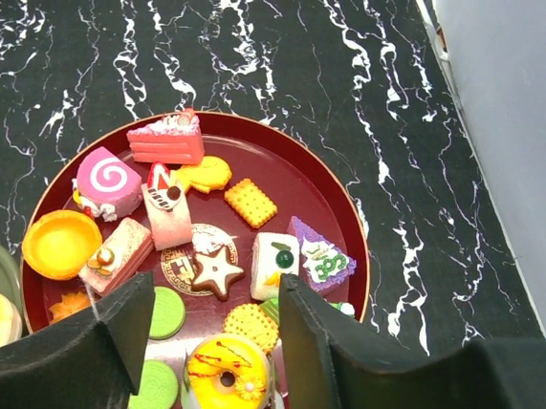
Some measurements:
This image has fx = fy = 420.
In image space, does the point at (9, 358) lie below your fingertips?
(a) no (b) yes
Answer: (b) yes
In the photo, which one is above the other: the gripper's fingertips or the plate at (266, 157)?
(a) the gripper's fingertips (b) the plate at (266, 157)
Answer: (b) the plate at (266, 157)
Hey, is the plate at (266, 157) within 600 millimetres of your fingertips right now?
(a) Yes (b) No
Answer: (a) Yes
